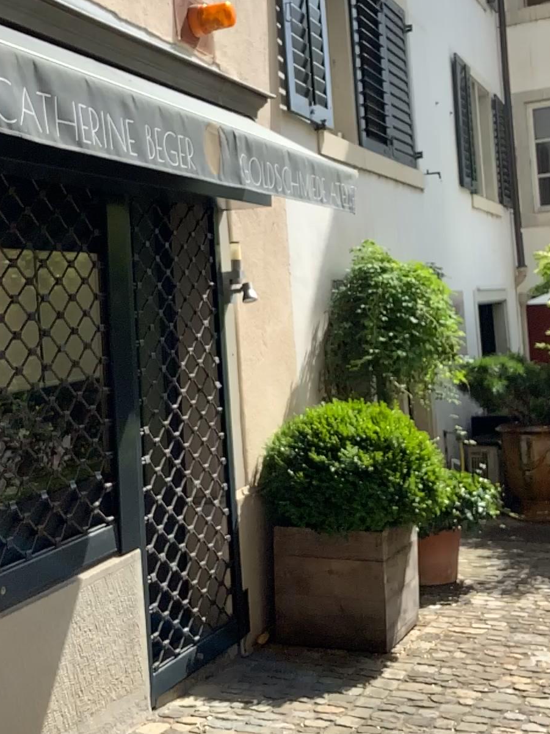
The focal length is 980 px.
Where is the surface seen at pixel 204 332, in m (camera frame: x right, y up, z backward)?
(-0.33, 0.17, -4.64)

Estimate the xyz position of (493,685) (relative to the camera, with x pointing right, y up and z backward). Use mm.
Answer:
(911, -1318, -4175)

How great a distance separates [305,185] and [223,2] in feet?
4.31

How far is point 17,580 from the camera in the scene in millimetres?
3243

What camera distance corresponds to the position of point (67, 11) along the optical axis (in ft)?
10.5

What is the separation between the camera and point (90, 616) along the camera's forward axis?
363cm

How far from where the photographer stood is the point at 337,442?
4847 mm

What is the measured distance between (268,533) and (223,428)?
1.84 feet

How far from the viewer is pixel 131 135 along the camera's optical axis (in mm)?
2616

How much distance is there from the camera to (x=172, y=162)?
113 inches

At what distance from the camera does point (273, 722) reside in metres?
3.85

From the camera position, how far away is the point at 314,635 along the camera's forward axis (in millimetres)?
4867

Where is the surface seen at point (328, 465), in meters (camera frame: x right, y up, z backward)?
(0.25, -0.46, -4.65)

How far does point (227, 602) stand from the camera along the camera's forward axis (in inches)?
190
